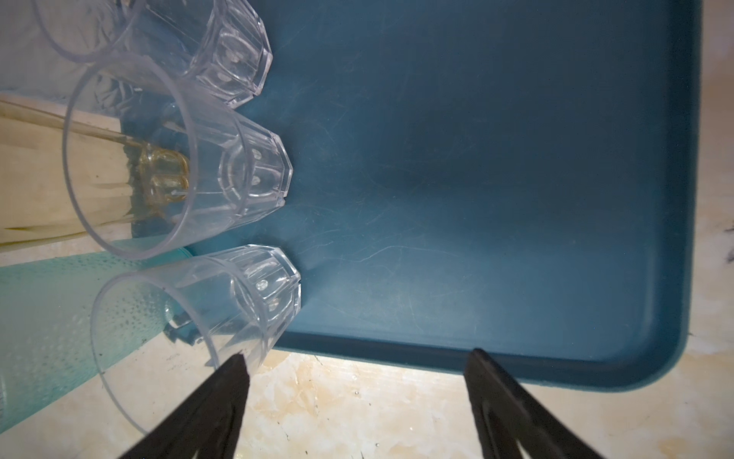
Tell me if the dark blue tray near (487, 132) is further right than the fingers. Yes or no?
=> Yes
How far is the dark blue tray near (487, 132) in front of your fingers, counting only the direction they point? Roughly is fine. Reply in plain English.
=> Along the tool axis, the dark blue tray near (487, 132) sits beyond the tool tip by 10 cm.
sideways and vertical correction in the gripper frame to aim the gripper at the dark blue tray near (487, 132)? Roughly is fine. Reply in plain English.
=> In the tool frame, pointing the fingers straight at the dark blue tray near (487, 132) calls for a shift of 8 cm to the right and 6 cm up.
